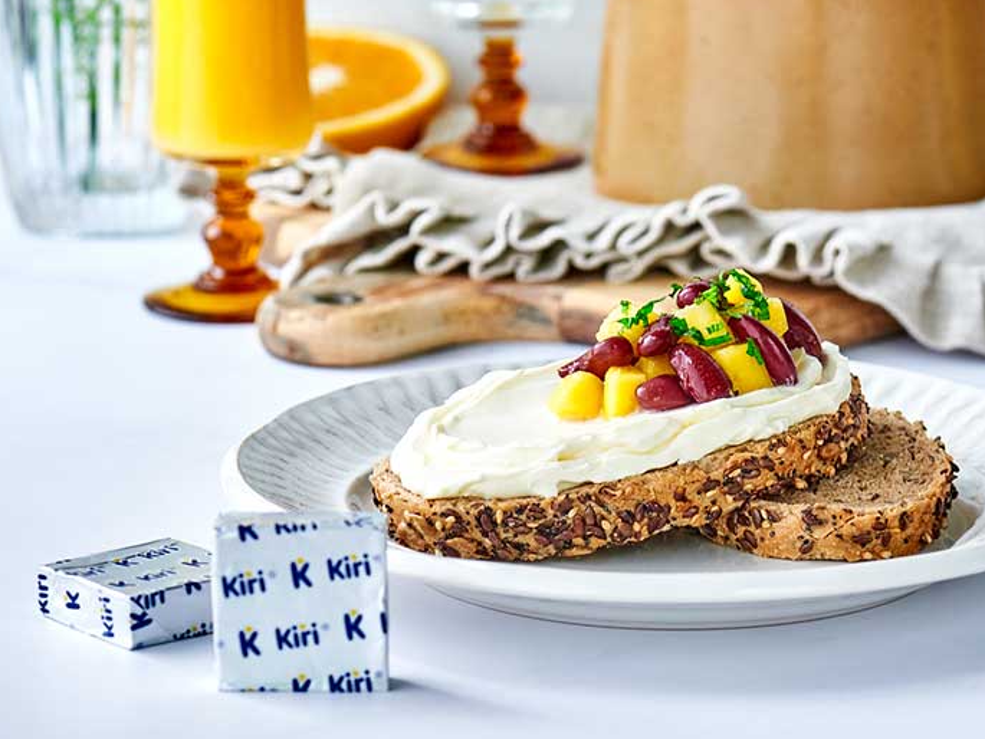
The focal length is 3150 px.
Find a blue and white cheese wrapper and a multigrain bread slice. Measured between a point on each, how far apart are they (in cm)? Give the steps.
Blue and white cheese wrapper: at (301, 603), depth: about 70.3 cm
Multigrain bread slice: at (621, 498), depth: about 74.4 cm
Difference across the image: about 7.3 cm
Depth difference = 74.4 - 70.3 = 4.1 cm
Total distance = sqrt(difference across the image^2 + depth difference^2) = sqrt(7.3^2 + 4.1^2) = 8.4 cm
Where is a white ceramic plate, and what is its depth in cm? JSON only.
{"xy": [689, 571], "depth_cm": 75.0}
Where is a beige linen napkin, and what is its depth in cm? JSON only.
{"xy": [869, 255], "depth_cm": 97.7}
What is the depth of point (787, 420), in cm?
76.5
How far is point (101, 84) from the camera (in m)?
1.10
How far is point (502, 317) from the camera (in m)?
0.99
